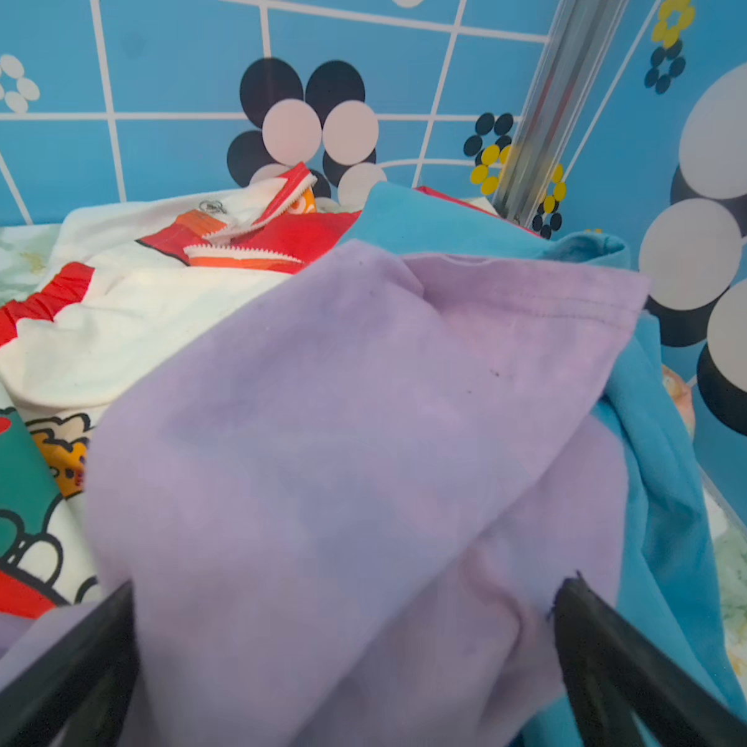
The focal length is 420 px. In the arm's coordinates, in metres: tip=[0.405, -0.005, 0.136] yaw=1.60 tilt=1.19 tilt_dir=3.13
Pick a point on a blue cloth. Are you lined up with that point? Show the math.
Blue cloth: pixel (660, 548)
Spot straight below the gripper: (322, 673)
Offset right in the picture ≈ 0.149 m
Offset up in the picture ≈ 0.039 m
Picture right, in the arm's axes = (cos(yaw), sin(yaw)) = (cos(1.60), sin(1.60)) = (-0.029, 1.000)
Picture up, in the arm's axes = (-sin(yaw), cos(yaw)) = (-1.000, -0.029)
Move = offset right · picture right + offset up · picture up = 0.149 · (-0.029, 1.000) + 0.039 · (-1.000, -0.029) = (-0.043, 0.148) m
Target = tip + move = (0.405, -0.005) + (-0.043, 0.148) = (0.362, 0.143) m
Distance to move = √((-0.043)² + 0.148²) = 0.154 m
Lined up (within 0.02 m)? 0.154 ≥ 0.02, so no
